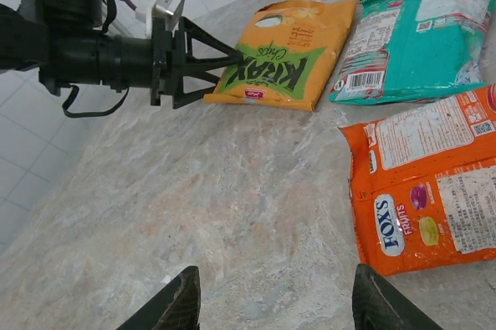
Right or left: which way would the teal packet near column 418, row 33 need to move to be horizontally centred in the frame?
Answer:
left
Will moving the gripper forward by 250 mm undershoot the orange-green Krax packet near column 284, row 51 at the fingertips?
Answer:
Yes.
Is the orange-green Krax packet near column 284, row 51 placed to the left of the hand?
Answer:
No.
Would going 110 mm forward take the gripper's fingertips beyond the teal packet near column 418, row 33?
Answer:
No.
